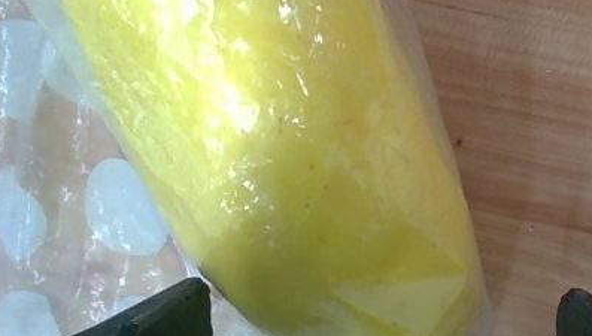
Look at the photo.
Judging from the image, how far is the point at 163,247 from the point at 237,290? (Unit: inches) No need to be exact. 3 inches.
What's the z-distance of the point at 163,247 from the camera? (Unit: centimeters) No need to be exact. 19 centimeters.
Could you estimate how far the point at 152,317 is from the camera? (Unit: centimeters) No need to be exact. 12 centimeters.
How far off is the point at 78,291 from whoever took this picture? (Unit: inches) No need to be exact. 8 inches.
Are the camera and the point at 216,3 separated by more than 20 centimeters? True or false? False.
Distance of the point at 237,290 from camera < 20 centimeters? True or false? True.
